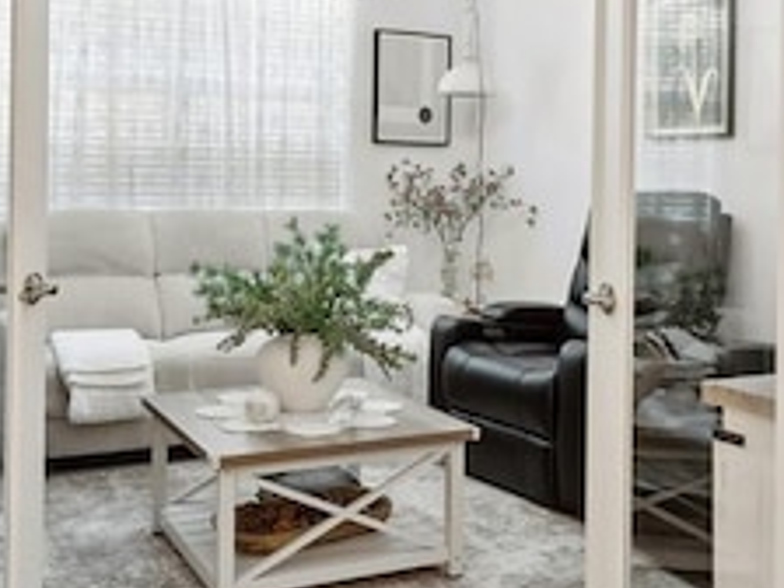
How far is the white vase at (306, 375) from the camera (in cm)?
300.2
